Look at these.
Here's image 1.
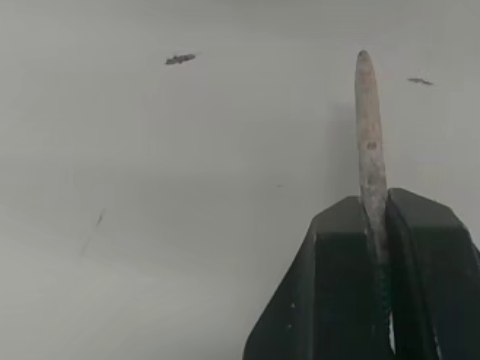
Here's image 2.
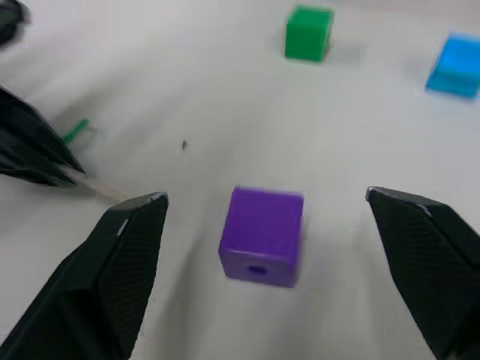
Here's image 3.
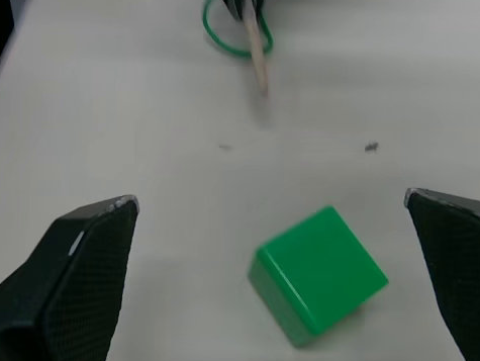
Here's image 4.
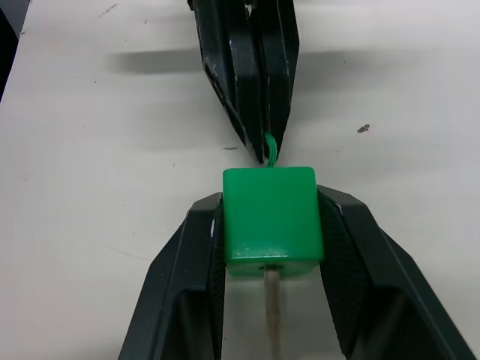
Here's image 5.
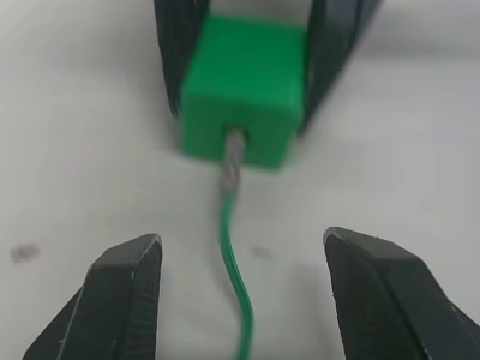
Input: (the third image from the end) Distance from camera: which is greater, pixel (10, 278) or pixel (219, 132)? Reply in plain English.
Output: My answer is pixel (219, 132).
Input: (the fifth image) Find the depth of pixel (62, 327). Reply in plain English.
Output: Its depth is about 6.7 cm.
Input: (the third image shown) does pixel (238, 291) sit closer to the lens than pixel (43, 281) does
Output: no
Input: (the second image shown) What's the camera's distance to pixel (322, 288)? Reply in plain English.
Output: Maybe 11.5 cm.
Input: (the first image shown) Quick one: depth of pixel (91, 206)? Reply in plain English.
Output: 13.0 cm, roughly.
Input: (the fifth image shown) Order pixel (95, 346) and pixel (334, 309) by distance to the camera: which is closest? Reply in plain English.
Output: Looks like pixel (95, 346).
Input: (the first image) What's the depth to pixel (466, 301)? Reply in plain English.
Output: I'd estimate 6.3 cm.
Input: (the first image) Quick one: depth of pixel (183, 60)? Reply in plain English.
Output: It's about 14.6 cm away.
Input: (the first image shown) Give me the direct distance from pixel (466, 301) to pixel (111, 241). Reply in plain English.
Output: Around 8.1 cm.
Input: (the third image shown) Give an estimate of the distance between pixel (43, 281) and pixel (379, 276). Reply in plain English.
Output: It's about 8.5 cm.
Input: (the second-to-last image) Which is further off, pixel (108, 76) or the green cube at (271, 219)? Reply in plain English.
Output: Pixel (108, 76) is further away.
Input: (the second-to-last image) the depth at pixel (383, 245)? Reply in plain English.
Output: About 6.5 cm.
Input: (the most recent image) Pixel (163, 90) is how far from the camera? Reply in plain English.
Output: It's 13.6 cm away.
